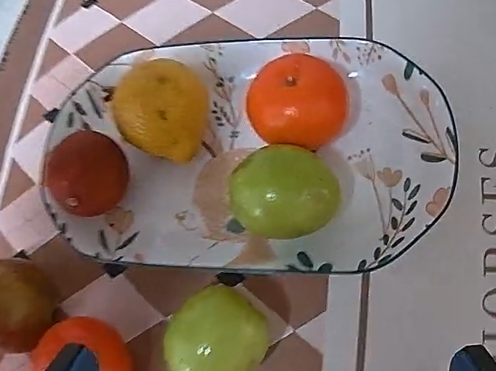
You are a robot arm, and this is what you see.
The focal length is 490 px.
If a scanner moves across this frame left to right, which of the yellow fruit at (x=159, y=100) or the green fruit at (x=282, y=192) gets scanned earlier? the yellow fruit
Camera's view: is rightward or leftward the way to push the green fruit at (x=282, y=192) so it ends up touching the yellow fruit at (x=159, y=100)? leftward
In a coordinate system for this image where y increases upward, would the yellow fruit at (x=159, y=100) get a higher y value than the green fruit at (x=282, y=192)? yes
